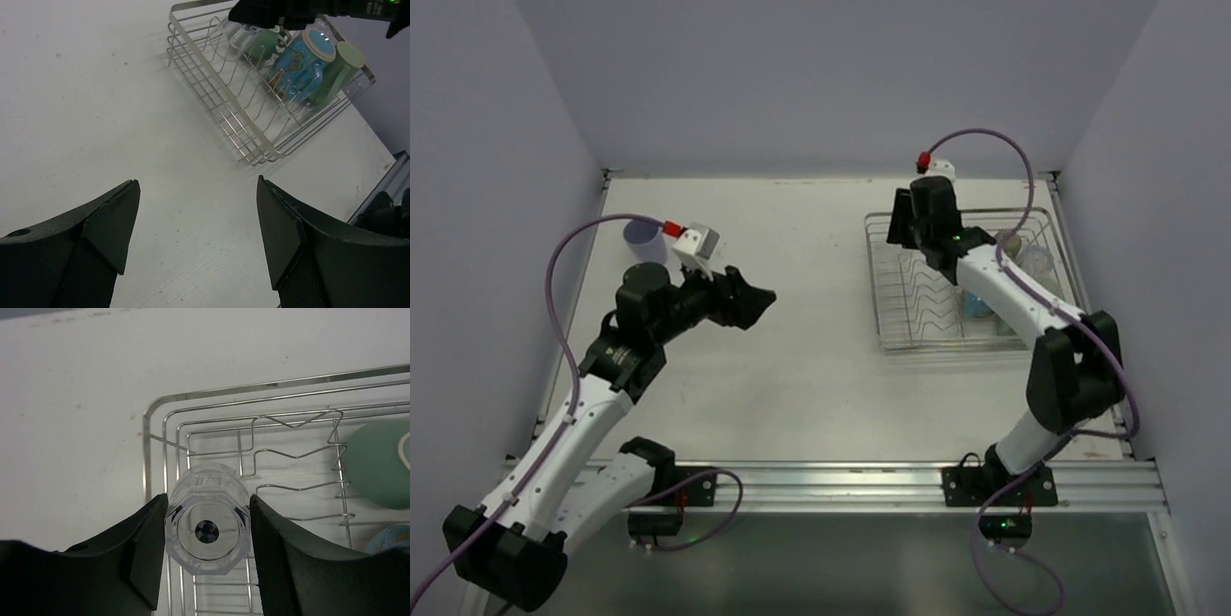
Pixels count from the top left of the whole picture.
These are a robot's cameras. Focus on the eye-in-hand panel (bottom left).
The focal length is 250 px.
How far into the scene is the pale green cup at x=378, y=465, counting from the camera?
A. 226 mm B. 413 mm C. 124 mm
A
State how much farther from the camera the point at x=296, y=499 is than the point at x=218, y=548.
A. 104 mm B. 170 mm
B
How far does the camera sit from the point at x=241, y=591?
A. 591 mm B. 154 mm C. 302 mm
C
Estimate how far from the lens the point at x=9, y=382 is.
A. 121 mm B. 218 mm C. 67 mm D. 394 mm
D
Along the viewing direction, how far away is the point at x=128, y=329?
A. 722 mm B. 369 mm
B
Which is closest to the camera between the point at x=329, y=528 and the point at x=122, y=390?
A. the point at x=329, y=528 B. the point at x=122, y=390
A
